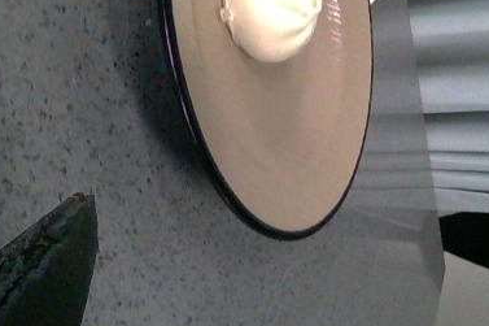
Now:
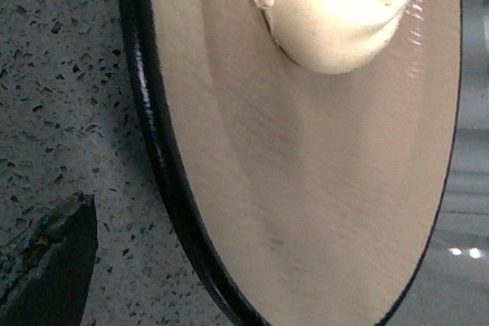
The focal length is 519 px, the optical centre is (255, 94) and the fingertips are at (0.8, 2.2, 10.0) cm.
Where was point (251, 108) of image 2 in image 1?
[223, 85]
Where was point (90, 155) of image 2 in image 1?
[125, 117]
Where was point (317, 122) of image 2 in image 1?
[266, 96]
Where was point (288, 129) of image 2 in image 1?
[247, 100]
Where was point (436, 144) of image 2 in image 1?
[356, 112]
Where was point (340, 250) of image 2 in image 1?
[287, 180]
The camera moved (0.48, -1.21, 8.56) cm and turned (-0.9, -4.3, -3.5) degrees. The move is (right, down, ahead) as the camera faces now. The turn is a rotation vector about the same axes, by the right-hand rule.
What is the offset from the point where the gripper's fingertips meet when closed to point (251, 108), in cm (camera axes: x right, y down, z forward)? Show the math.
In image 1: (223, 85)
Lens distortion: small
Corrected for the turn = (223, 85) rotated by (0.9, 4.3, 3.5) degrees = (263, 76)
Disparity in y = 76 - 108 = -32 px
Pixels from centre = 76 - 94 = -18 px
Depth = (focal length * move down - pixels from centre * move ahead) / disparity = (519 * (-1.21) - (-18) * 8.56) / (-32) = (-627.99 - (-154.08)) / (-32) = -473.91 / (-32) = 14.8 cm
Right of the camera = (x - centre x) * depth / focal length = (251 - 255) * 14.8 / 519 = -0.1 cm
Down from the camera = (y - centre y) * depth / focal length = (108 - 94) * 14.8 / 519 = 0.4 cm
From the fingertips = (right, down, depth) - fingertips = (-0.1, 0.4, 14.8) - (0.8, 2.2, 10.0) = (-0.9, -1.8, 4.8) cm
If I closed now, would that point be between the fingertips? no
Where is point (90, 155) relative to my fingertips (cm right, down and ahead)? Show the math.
In image 1: (125, 117)
Lens distortion: small
Corrected for the turn = (125, 117) rotated by (0.9, 4.3, 3.5) degrees = (165, 102)
Disparity in x = 165 - 90 = 75 px
Pixels from centre = 165 - 255 = -90 px
Depth = (focal length * move right - pixels from centre * move ahead) / disparity = (519 * 0.48 - (-90) * 8.56) / 75 = (249.12 - (-770.4)) / 75 = 1019.52 / 75 = 13.6 cm
Right of the camera = (x - centre x) * depth / focal length = (90 - 255) * 13.6 / 519 = -4.3 cm
Down from the camera = (y - centre y) * depth / focal length = (155 - 94) * 13.6 / 519 = 1.6 cm
From the fingertips = (right, down, depth) - fingertips = (-4.3, 1.6, 13.6) - (0.8, 2.2, 10.0) = (-5.1, -0.6, 3.6) cm
If I closed now, would that point be between the fingertips? no
